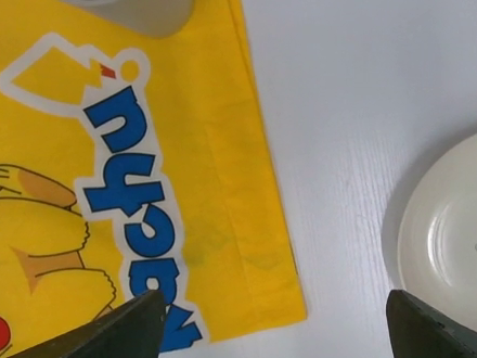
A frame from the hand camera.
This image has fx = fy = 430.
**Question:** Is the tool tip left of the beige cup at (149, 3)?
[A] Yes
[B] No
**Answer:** [B]

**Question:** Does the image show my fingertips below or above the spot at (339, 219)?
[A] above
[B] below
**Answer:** [B]

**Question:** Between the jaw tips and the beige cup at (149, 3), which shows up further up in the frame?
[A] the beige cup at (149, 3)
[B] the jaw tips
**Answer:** [A]

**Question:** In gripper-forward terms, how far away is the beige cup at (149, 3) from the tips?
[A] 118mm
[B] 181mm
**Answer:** [B]

